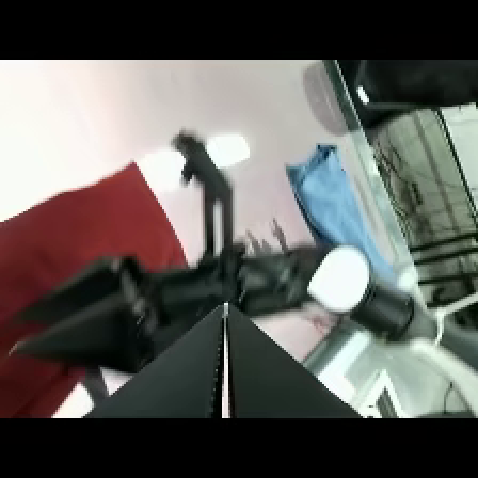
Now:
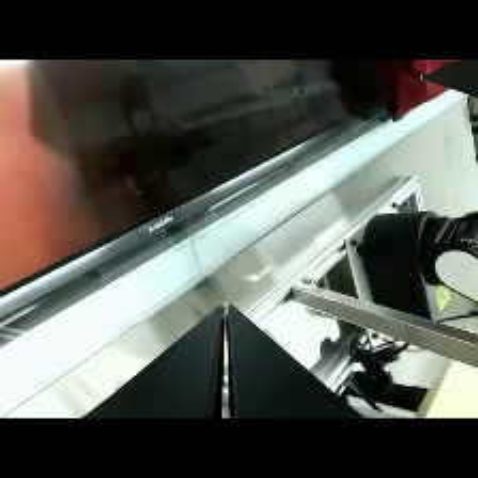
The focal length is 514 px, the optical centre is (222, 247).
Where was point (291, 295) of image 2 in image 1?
out of view
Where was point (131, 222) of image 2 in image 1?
out of view
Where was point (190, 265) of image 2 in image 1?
out of view
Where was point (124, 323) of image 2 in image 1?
out of view
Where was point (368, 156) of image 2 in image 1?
[344, 372]
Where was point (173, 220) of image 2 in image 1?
out of view
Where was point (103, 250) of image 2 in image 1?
out of view
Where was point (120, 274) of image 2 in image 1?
out of view
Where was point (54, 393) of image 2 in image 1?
out of view
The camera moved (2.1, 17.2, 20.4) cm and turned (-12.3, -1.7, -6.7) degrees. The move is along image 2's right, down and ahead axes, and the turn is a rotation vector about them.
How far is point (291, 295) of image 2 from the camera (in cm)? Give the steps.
Match in image 1: out of view, so can't triangulate
Estimated depth ≈ 54.4 cm
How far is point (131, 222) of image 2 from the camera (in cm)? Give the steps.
Match in image 1: out of view, so can't triangulate
Estimated depth ≈ 40.2 cm
